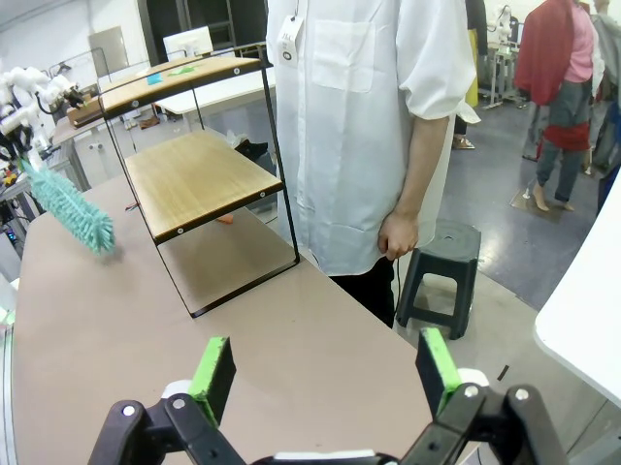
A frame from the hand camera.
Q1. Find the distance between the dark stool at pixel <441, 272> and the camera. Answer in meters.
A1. 1.309

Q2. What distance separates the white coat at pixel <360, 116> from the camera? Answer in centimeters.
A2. 60.2

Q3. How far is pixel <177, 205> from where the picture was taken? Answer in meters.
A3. 0.492

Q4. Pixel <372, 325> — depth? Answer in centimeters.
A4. 48.6

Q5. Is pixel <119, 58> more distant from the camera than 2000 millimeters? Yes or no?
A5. yes

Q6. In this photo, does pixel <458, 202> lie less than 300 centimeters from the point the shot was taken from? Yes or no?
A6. yes

